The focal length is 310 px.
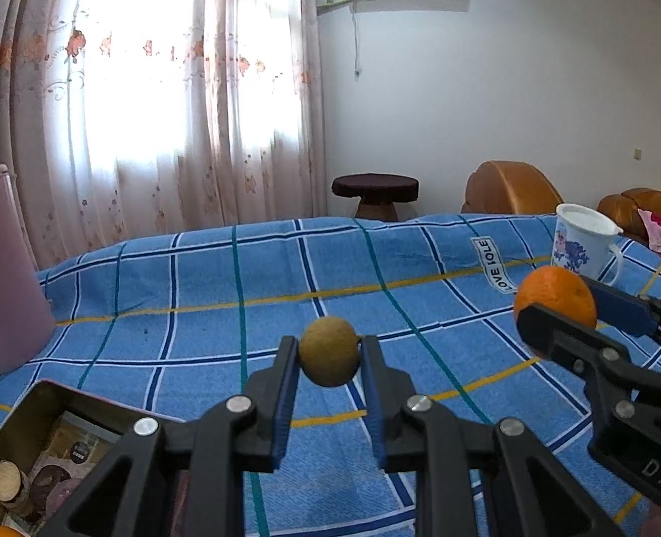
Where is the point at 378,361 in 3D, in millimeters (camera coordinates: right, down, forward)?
(16, 31, 101)

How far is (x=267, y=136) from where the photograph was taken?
173.1 cm

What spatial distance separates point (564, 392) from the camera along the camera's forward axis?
7.03 inches

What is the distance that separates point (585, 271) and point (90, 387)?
22.14 inches

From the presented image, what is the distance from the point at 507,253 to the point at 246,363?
0.352m

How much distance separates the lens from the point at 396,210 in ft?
7.683

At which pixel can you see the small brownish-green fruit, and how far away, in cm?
(329,352), 10.8 cm

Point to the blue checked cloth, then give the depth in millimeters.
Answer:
(216, 276), 330 millimeters

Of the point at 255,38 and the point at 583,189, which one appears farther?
the point at 583,189

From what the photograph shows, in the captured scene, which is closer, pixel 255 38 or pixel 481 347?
pixel 481 347

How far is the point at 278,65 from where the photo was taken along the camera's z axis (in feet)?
5.534

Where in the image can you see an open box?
(34,407)

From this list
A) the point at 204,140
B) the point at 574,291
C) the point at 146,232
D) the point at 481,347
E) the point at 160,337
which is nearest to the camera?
the point at 574,291

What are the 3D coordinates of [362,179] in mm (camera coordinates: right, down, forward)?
(232, -643, 2157)

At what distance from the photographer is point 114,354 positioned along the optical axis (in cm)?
23.9

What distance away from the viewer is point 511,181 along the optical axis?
1179 millimetres

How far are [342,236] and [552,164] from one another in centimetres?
247.4

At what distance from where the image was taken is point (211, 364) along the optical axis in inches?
9.42

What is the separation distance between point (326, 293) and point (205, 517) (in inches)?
11.44

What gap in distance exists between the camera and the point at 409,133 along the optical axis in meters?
2.225
